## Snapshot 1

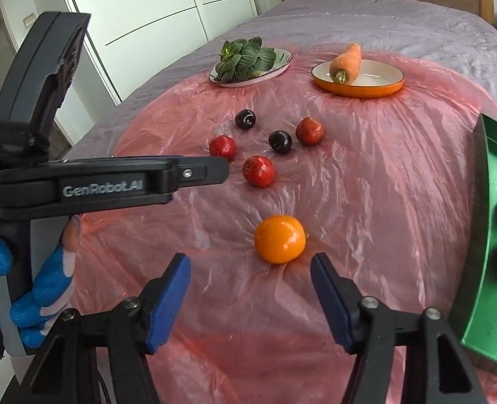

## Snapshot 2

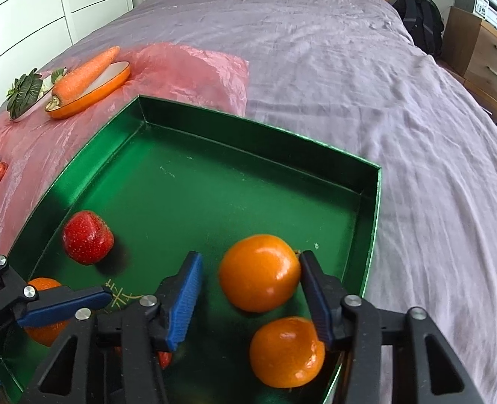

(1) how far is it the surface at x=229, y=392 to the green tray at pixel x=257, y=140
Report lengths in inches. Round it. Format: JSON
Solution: {"answer_in": 7}
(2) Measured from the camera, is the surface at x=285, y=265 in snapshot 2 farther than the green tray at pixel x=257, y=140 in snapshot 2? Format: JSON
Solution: {"answer": false}
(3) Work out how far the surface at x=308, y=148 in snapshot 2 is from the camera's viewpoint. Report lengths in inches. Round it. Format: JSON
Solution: {"answer_in": 6}
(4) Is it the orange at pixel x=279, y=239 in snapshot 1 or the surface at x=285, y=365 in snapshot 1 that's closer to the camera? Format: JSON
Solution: {"answer": "surface at x=285, y=365 in snapshot 1"}
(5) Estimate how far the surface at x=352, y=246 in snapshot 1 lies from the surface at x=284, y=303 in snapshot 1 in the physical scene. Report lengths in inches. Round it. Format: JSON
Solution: {"answer_in": 3}
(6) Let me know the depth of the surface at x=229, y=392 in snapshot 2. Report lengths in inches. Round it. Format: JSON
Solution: {"answer_in": 4}
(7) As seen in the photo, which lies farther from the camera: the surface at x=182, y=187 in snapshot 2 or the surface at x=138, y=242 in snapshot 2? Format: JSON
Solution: {"answer": "surface at x=182, y=187 in snapshot 2"}
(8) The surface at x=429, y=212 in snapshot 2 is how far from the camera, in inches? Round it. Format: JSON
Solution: {"answer_in": 6}
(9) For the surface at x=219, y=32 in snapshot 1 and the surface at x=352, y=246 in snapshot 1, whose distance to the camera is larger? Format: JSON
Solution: {"answer": "surface at x=219, y=32 in snapshot 1"}
